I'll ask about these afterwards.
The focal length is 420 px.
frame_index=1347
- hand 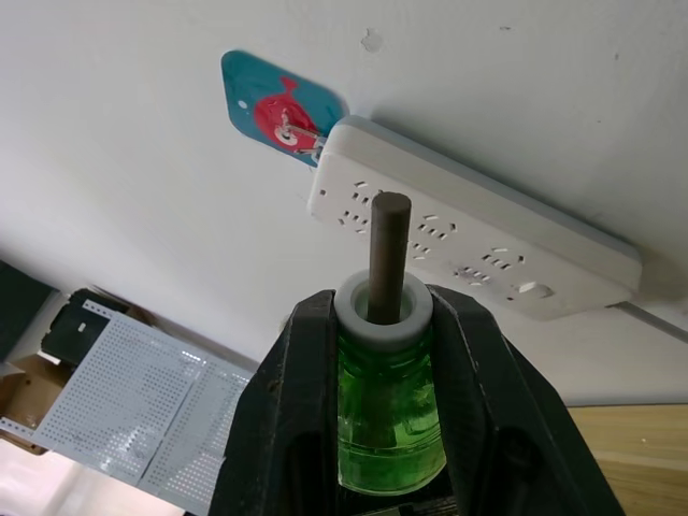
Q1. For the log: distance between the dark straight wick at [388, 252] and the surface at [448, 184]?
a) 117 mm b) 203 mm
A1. a

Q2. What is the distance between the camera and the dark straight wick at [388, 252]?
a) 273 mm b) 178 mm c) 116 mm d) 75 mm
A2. d

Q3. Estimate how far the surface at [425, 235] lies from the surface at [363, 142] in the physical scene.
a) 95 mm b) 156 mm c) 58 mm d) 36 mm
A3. c

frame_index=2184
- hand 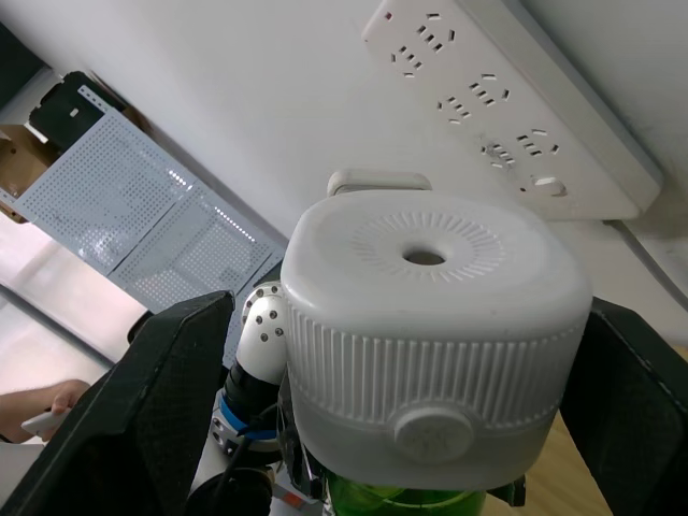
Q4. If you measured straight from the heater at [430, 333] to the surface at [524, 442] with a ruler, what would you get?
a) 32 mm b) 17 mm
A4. a

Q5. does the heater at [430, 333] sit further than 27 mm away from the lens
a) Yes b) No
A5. a

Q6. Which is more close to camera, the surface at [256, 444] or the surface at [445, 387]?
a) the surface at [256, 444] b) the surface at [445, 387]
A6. b

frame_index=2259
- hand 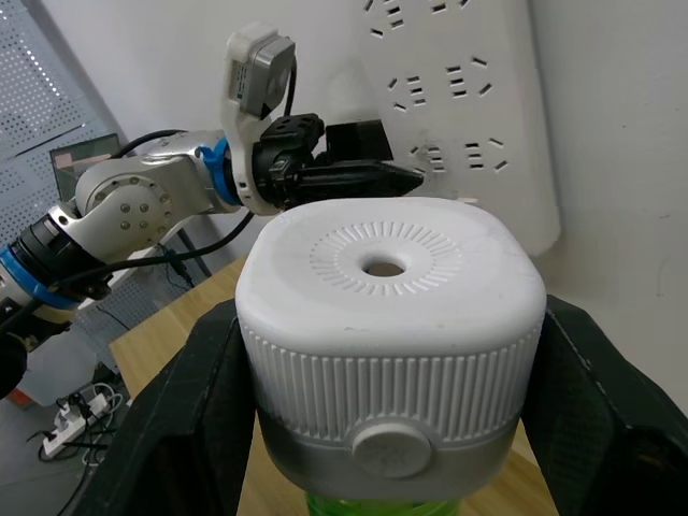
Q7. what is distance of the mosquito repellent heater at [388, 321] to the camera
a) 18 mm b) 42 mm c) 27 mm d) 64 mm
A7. d

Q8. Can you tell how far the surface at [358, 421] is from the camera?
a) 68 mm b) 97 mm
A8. a

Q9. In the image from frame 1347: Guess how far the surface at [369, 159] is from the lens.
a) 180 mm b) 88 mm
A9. a

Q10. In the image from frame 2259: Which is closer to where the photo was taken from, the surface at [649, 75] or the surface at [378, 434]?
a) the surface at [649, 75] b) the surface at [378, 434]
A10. b

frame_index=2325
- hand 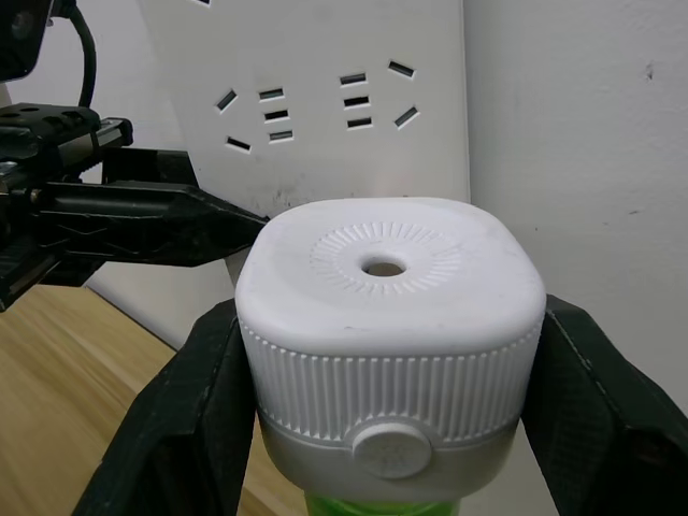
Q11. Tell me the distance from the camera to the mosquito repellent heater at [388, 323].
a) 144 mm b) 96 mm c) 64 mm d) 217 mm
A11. c

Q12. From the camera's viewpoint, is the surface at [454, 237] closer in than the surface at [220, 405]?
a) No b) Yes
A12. a

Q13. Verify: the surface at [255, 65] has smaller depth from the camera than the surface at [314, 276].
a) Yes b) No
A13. b

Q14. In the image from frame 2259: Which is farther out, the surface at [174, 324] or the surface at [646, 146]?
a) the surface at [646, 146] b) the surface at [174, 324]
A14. b

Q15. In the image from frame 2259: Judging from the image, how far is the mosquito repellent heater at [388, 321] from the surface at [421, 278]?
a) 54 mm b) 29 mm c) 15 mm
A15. c

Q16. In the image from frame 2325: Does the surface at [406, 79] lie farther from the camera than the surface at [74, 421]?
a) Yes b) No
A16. b

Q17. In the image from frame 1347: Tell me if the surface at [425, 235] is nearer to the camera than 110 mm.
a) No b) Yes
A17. a

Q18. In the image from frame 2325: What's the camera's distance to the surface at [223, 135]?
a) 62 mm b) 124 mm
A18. b

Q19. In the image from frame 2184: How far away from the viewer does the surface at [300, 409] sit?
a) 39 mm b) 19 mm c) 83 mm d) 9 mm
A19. c

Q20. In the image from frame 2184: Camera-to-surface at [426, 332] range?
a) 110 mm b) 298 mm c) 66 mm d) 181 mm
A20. c

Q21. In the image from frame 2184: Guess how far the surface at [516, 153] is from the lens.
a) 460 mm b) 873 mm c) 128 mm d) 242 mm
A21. d

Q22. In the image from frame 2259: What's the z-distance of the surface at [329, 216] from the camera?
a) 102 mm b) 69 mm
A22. a

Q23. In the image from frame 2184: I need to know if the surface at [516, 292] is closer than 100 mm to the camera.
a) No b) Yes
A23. b

